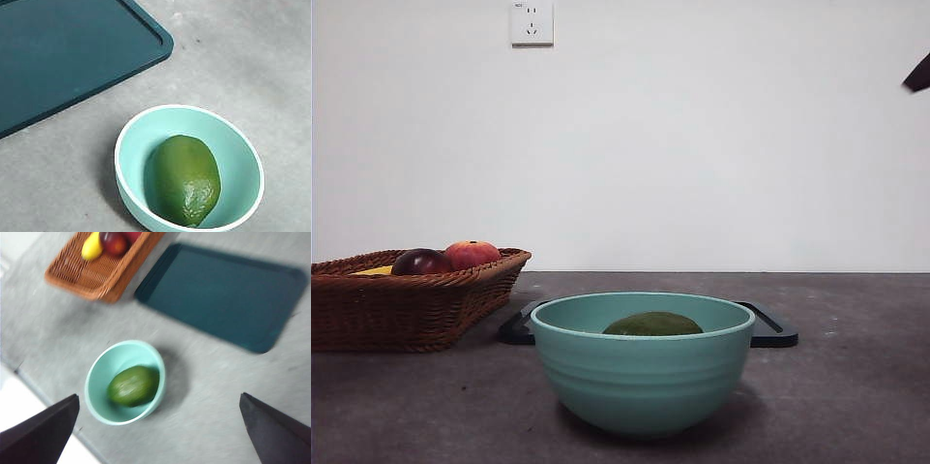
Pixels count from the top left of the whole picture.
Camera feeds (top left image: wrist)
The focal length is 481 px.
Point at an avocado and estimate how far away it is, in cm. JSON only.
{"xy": [184, 179], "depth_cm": 38.2}
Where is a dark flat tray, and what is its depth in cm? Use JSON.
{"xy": [20, 51], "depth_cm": 48.9}
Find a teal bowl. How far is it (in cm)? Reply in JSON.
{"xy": [132, 147], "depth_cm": 40.9}
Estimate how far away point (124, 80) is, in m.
0.49
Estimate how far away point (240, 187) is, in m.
0.40
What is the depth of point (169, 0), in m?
0.59
